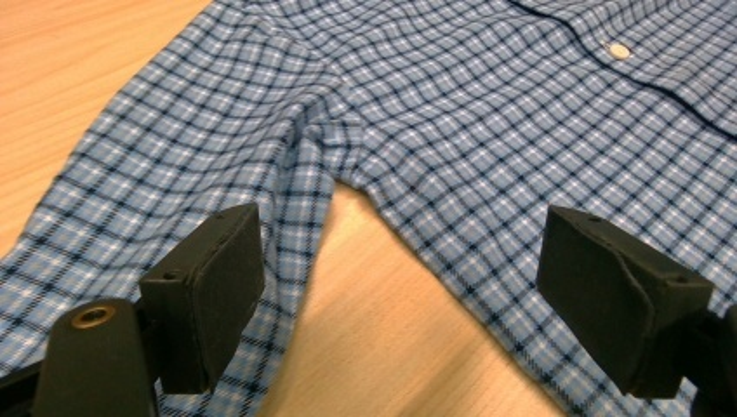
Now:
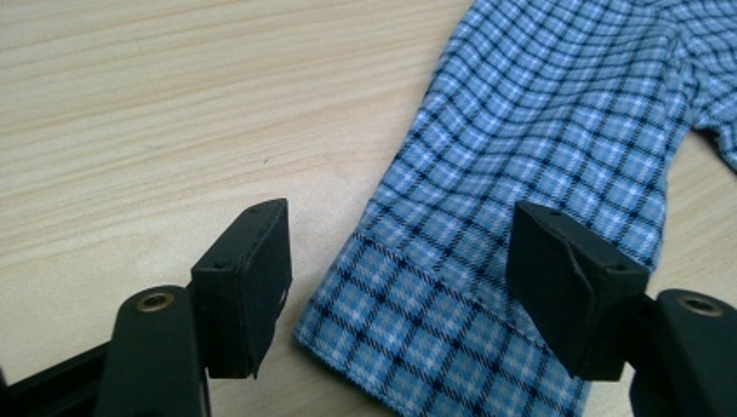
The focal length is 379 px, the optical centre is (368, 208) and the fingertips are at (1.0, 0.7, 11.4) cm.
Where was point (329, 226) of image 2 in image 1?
out of view
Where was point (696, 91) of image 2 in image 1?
[348, 151]
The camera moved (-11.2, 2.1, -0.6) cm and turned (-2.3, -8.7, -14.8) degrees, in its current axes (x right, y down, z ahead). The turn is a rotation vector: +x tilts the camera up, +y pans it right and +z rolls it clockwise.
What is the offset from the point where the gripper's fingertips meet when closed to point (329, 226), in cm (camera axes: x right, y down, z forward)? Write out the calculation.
Match in image 1: out of view, so can't triangulate
Depth by eye ≈ 12.3 cm
Right of the camera = (x − centre x) × depth ÷ focal length = (329 − 368) × 12.3 ÷ 379 = -1.3 cm
Down from the camera = (y − centre y) × depth ÷ focal length = (226 − 208) × 12.3 ÷ 379 = 0.6 cm
From the fingertips = (right, down, depth) − fingertips = (-1.3, 0.6, 12.3) − (1.0, 0.7, 11.4) = (-2.3, -0.1, 0.9) cm
Between the fingers? maybe
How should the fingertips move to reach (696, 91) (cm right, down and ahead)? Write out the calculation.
Match in image 1: (348, 151)
Lens distortion: small
With the camera's turn undone = (348, 151) rotated by (2.3, 8.7, 14.8) degrees = (423, 139)
Parallax in x = 423 − 696 = -273 px
Pixels from centre = 423 − 368 = 55 px
Depth = (focal length × move right − pixels from centre × move ahead) ÷ parallax = (379 × (-11.2) − 55 × (-0.6)) ÷ (-273) = (-4244.8 − (-33)) ÷ (-273) = -4211.8 ÷ (-273) = 15.4 cm
Right of the camera ≈ 13.5 cm
Down from the camera ≈ -4.8 cm
From the fingertips = (right, down, depth) − fingertips = (13.5, -4.8, 15.4) − (1.0, 0.7, 11.4) = (12.5, -5.5, 4.0) cm
Between the fingers? no
